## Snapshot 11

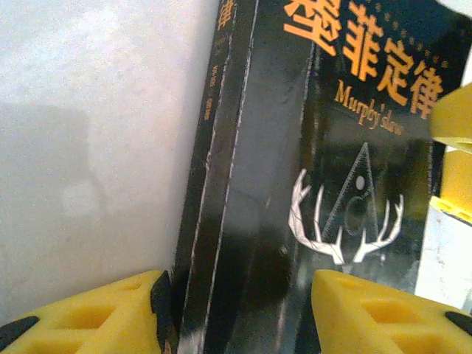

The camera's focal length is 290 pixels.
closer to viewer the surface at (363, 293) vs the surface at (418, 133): surface at (363, 293)
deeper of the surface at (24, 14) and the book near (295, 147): book near (295, 147)
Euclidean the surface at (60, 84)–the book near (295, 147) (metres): 0.07
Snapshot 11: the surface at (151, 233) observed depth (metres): 0.09
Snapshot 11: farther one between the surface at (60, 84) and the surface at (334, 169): surface at (334, 169)
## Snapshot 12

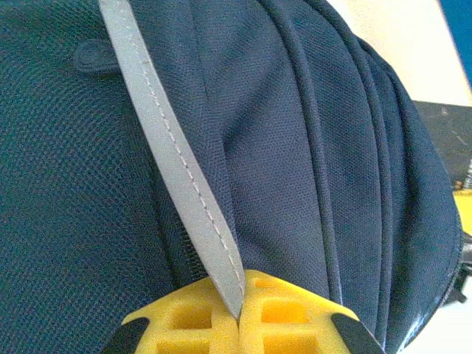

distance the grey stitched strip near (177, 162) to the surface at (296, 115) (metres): 0.06
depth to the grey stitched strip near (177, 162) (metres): 0.07
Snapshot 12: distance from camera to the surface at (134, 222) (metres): 0.08
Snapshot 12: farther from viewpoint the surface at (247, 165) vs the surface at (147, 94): surface at (247, 165)
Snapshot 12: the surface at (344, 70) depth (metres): 0.12
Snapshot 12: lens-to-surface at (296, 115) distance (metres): 0.11
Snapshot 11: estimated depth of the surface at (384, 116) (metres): 0.13
